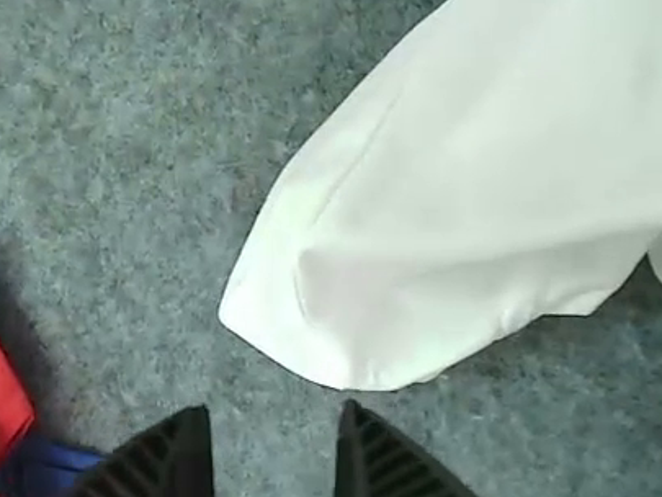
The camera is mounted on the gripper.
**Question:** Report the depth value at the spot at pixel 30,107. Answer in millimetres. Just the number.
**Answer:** 262

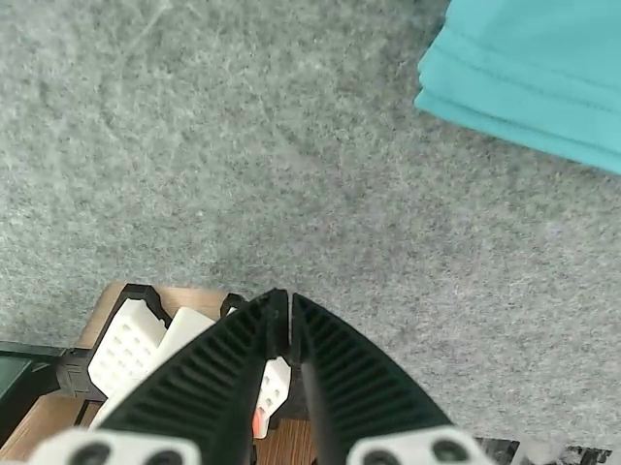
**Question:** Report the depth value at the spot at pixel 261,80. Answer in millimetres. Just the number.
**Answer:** 171

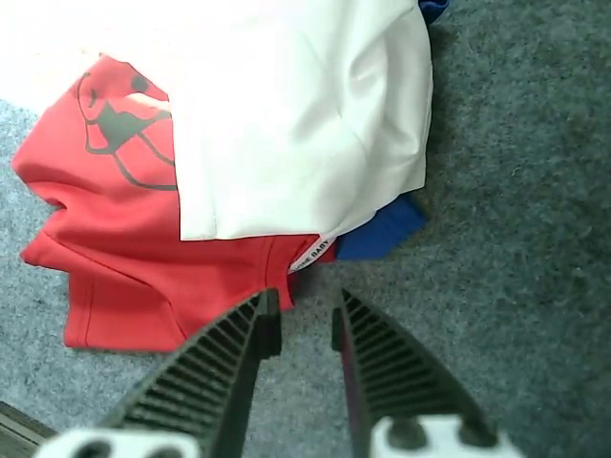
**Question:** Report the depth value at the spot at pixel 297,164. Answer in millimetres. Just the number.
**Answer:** 187

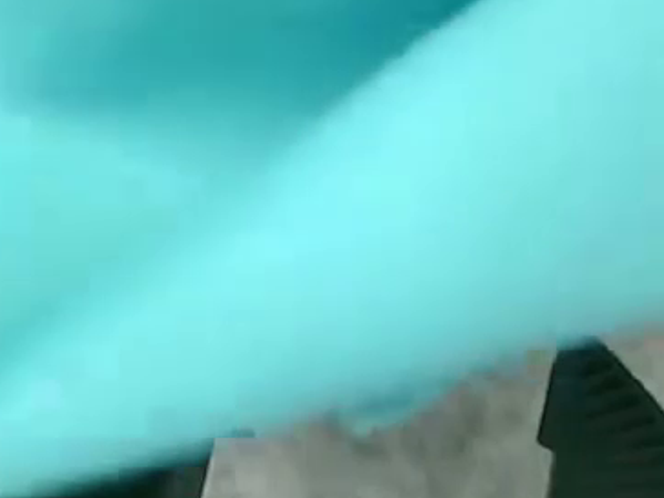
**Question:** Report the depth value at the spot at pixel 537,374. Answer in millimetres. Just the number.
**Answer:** 141

